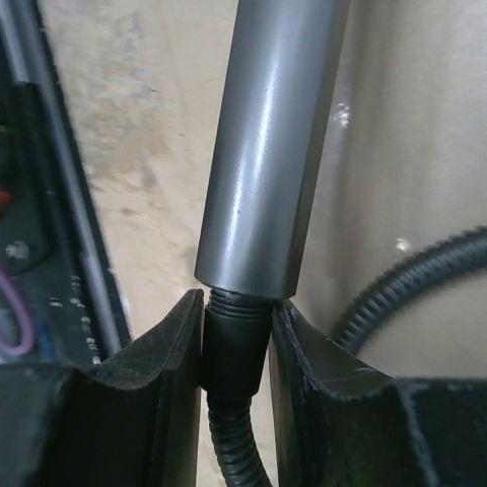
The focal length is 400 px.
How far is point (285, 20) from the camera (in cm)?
11.0
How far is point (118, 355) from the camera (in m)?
0.086
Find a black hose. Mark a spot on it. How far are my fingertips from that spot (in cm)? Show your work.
Where the fingertips would meet: at (237, 297), depth ≈ 14.9 cm
Black hose: at (229, 421), depth ≈ 12.6 cm
Ahead = object depth - fingertip depth = 12.6 - 14.9 = -2.3 cm
Right of the fingertips ≈ -0.2 cm
Down from the fingertips ≈ 3.6 cm
Distance = sqrt(ahead^2 + right^2 + down^2) = sqrt((-2.3)^2 + (-0.2)^2 + 3.6^2) = 4.3 cm
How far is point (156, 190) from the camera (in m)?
0.224
